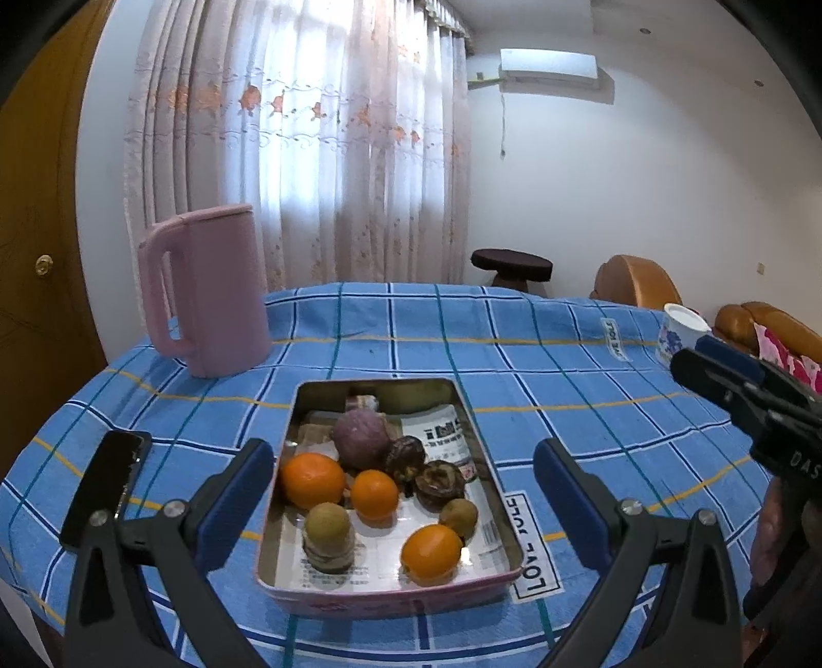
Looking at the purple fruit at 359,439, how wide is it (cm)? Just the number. 4.8
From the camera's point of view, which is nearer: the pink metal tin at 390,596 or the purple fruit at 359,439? pink metal tin
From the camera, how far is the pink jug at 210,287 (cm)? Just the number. 32.1
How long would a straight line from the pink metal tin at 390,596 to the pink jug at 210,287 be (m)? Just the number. 0.359
